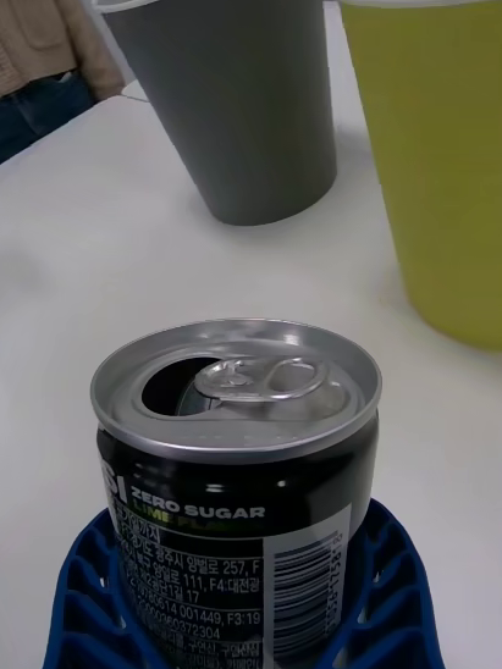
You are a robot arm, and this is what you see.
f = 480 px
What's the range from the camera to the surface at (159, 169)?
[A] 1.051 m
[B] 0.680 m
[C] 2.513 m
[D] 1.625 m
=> B
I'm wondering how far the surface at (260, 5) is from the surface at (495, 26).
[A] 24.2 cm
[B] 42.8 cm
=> A
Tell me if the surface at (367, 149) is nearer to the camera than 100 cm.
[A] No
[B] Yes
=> B
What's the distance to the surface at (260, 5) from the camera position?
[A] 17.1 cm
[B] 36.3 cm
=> B
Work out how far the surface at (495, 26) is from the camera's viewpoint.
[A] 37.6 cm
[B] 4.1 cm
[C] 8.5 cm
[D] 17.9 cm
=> D
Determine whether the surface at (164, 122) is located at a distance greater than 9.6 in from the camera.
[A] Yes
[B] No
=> A
